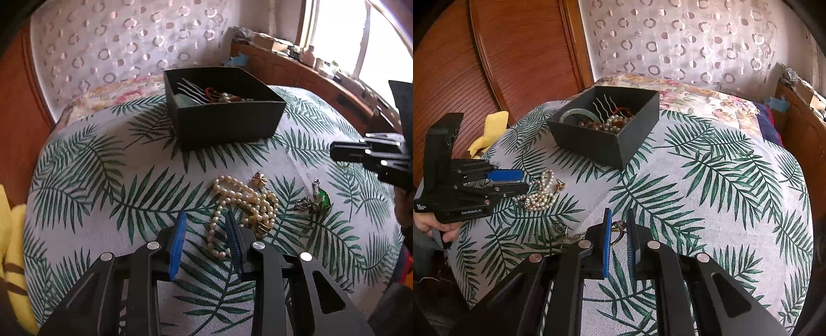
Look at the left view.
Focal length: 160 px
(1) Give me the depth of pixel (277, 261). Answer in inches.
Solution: I'd estimate 2.4 inches.
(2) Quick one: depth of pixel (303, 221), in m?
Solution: Pixel (303, 221) sits about 0.131 metres away.
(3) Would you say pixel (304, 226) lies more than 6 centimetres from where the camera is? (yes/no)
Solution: Yes
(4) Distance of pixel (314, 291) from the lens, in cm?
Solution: Around 4.0 centimetres.
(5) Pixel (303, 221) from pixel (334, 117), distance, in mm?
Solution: roughly 326 millimetres
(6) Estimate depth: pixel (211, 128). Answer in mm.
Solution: That's 156 millimetres.
